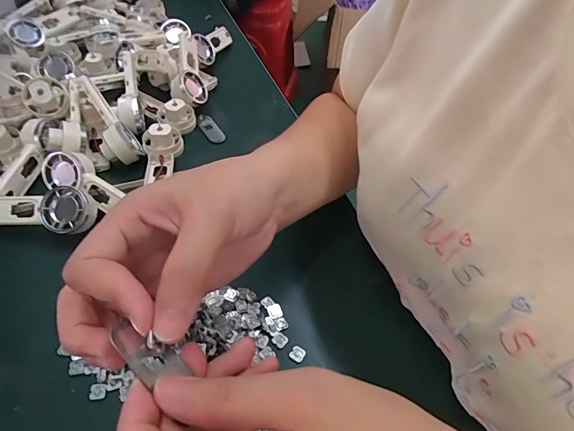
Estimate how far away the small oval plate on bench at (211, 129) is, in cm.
45.3
